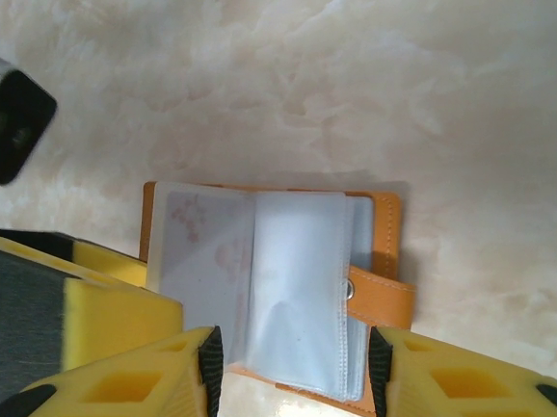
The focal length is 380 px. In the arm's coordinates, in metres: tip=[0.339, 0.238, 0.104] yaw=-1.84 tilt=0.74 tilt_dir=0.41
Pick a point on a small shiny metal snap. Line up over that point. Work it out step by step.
Small shiny metal snap: pixel (350, 290)
Going straight down, the gripper lands at: (384, 302)
Offset right in the image ~ -0.016 m
Offset up in the image ~ 0.004 m
Image right, in the arm's axes = (cos(yaw), sin(yaw)) = (cos(-1.84), sin(-1.84)) = (-0.266, -0.964)
Image up, in the arm's axes = (-sin(yaw), cos(yaw)) = (0.964, -0.266)
Move = offset right * image right + offset up * image up = -0.016 * (-0.266, -0.964) + 0.004 * (0.964, -0.266) = (0.008, 0.014) m
Target = tip + move = (0.339, 0.238) + (0.008, 0.014) = (0.347, 0.252) m
Distance to move = sqrt(0.008**2 + 0.014**2) = 0.016 m
Already lined up (within 0.02 m)? 0.016 < 0.02, so yes
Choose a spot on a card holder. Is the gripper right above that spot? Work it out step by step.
Card holder: pixel (388, 226)
Going straight down, the gripper lands at: (384, 302)
Offset right in the image ~ -0.001 m
Offset up in the image ~ 0.032 m
Image right, in the arm's axes = (cos(yaw), sin(yaw)) = (cos(-1.84), sin(-1.84)) = (-0.266, -0.964)
Image up, in the arm's axes = (-sin(yaw), cos(yaw)) = (0.964, -0.266)
Move = offset right * image right + offset up * image up = -0.001 * (-0.266, -0.964) + 0.032 * (0.964, -0.266) = (0.031, -0.008) m
Target = tip + move = (0.339, 0.238) + (0.031, -0.008) = (0.370, 0.230) m
Distance to move = sqrt(0.031**2 + (-0.008)**2) = 0.032 m
Lined up (within 0.02 m)? 0.032 >= 0.02, so no
